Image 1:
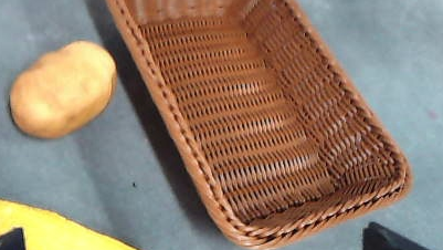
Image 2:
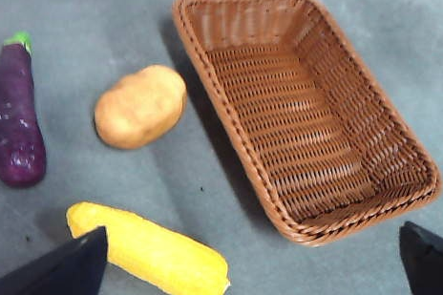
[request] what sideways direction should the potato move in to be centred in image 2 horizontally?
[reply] right
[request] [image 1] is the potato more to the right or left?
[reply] left
